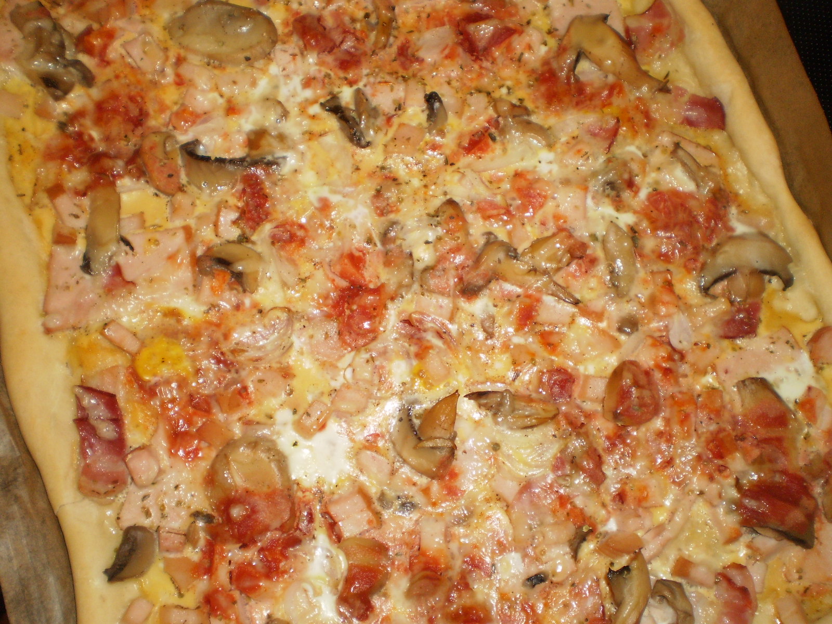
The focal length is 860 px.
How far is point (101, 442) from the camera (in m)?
0.361
